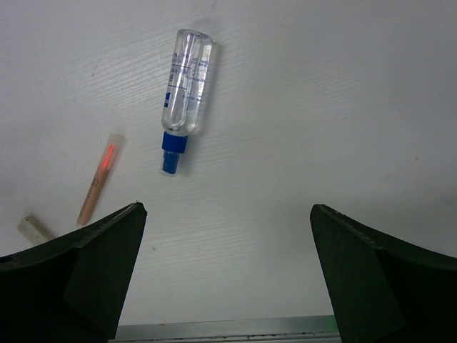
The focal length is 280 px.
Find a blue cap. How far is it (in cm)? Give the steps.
Position in the image: (174, 143)
Opposite edges: (166, 172), (175, 135)
Size in pixels = sqrt((175 - 166)^2 + (172 - 135)^2) = 38 px
Physical size ≈ 3.7 cm
Depth = focal length * physical size / size in pixels = 280 * 3.7 / 38 = 27.3 cm
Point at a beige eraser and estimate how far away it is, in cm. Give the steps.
Position in the image: (35, 227)
Opposite edges: (27, 239), (43, 224)
Size in pixels = sqrt((43 - 27)^2 + (239 - 224)^2) = 22 px
Physical size ≈ 2.5 cm
Depth = focal length * physical size / size in pixels = 280 * 2.5 / 22 = 31.8 cm
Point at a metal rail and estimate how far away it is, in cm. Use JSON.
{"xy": [228, 331], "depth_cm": 30.8}
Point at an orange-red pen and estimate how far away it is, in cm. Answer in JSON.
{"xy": [98, 179], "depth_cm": 30.4}
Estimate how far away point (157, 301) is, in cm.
32.1
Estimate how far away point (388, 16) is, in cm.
22.4
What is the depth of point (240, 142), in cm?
26.8
